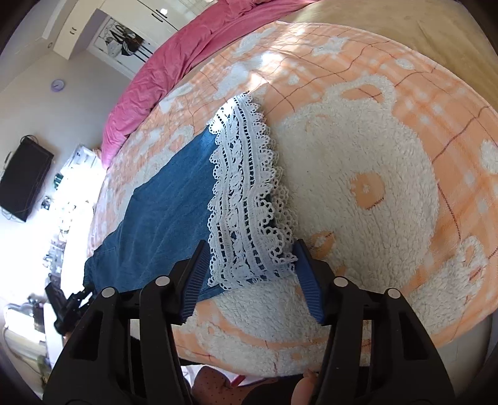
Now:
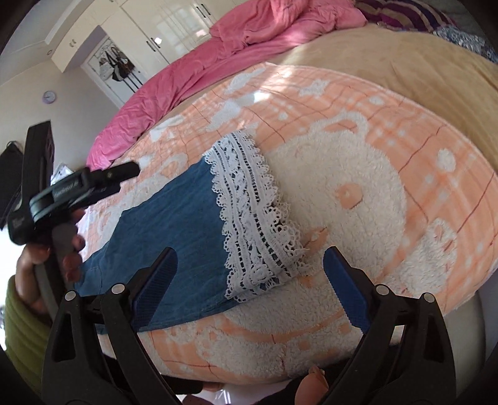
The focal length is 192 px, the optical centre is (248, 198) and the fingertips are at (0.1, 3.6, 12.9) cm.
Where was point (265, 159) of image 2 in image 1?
[269, 130]
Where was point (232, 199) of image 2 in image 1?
[227, 172]
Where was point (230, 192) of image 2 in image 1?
[226, 164]
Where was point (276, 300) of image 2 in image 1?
[271, 308]
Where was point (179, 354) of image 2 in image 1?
[183, 341]
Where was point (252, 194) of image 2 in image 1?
[247, 174]
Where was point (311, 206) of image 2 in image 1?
[319, 200]
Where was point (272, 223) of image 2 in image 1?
[261, 222]
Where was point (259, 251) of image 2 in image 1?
[244, 248]
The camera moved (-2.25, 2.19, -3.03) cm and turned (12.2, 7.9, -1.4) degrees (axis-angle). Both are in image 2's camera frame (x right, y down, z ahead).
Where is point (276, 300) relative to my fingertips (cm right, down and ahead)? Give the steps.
Same point in image 1: (271, 308)
Lens distortion: large, but it has little effect on this depth
With the camera's turn undone = (271, 308) rotated by (-12.2, -7.9, 1.4) degrees = (242, 370)
Disparity in y = 370 - 300 = 70 px
Pixels from centre = 370 - 198 = 172 px
Depth = (focal length * move down - pixels from centre * move ahead) / disparity = (192 * 2.19 - 172 * (-3.03)) / 70 = (420.48 - (-521.16)) / 70 = 941.64 / 70 = 13.5 cm
Right of the camera ~ 2.2 cm
Down from the camera ~ 8.1 cm
Offset = (right, down, depth) - fingertips = (2.2, 8.1, 13.5) - (0.1, 3.6, 12.9) = (2.1, 4.5, 0.6) cm
Between the fingers? no
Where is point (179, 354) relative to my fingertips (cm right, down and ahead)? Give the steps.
Same point in image 1: (183, 341)
Lens distortion: large, but it has little effect on this depth
With the camera's turn undone = (183, 341) rotated by (-12.2, -7.9, 1.4) degrees = (127, 430)
Disparity in y = 430 - 354 = 76 px
Pixels from centre = 430 - 198 = 232 px
Depth = (focal length * move down - pixels from centre * move ahead) / disparity = (192 * 2.19 - 232 * (-3.03)) / 76 = (420.48 - (-702.96)) / 76 = 1123.44 / 76 = 14.8 cm
Right of the camera ~ -7.6 cm
Down from the camera ~ 17.1 cm
Offset = (right, down, depth) - fingertips = (-7.6, 17.1, 14.8) - (0.1, 3.6, 12.9) = (-7.7, 13.5, 1.9) cm
Between the fingers? no
